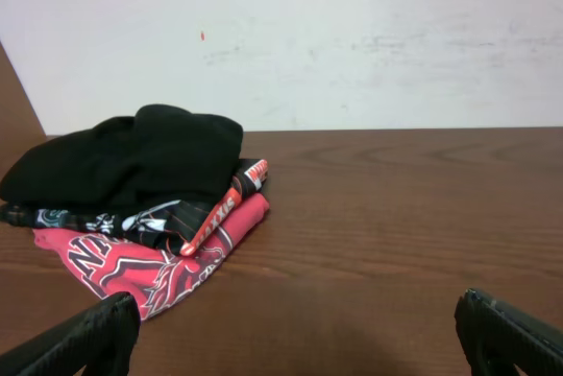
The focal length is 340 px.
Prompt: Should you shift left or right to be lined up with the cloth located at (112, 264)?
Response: Left.

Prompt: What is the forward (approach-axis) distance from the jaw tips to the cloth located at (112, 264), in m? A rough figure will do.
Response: About 0.17 meters.

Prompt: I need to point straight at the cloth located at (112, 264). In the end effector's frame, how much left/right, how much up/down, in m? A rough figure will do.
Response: 0.17 meters to the left, 0.12 meters down.

